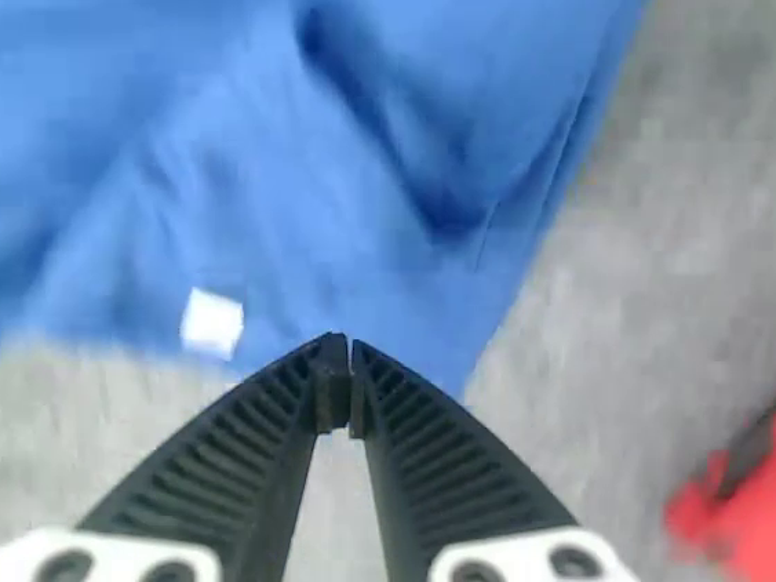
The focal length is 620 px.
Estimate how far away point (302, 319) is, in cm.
17.7
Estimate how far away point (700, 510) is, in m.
0.190
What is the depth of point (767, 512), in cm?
18.1
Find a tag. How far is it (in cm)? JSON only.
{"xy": [212, 320], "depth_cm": 17.9}
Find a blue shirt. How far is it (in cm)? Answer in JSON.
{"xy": [281, 101], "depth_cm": 15.7}
